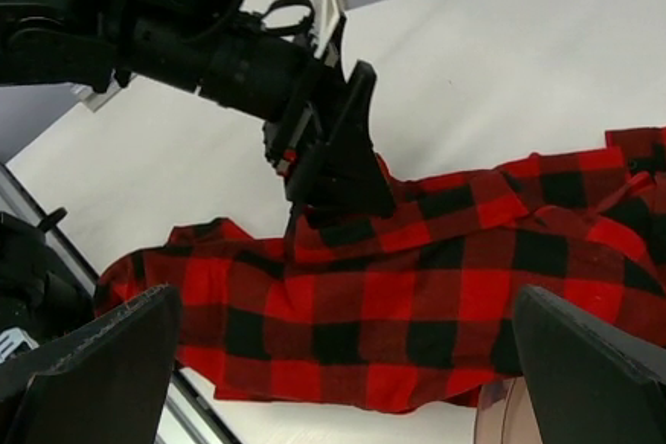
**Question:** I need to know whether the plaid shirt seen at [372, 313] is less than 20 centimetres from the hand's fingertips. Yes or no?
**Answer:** no

